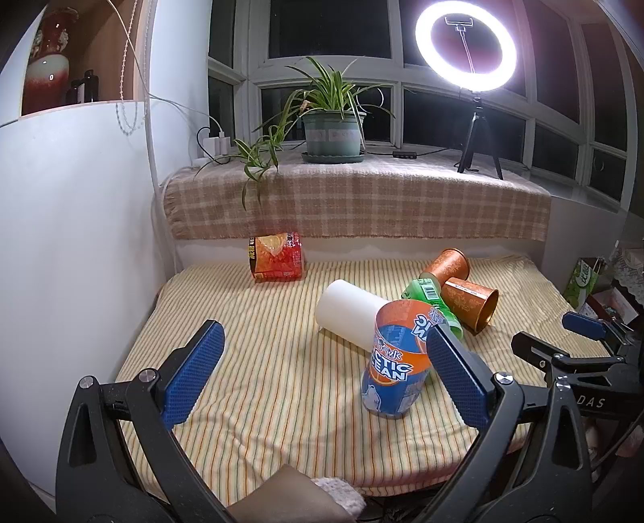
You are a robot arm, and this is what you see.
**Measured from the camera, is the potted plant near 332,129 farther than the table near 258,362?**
Yes.

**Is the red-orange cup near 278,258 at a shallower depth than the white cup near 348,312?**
No.

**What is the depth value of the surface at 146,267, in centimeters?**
Roughly 41.7 cm.

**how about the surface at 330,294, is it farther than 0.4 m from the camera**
No.

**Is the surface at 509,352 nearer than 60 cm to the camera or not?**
Yes.

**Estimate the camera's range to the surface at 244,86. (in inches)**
Roughly 34.9 in.

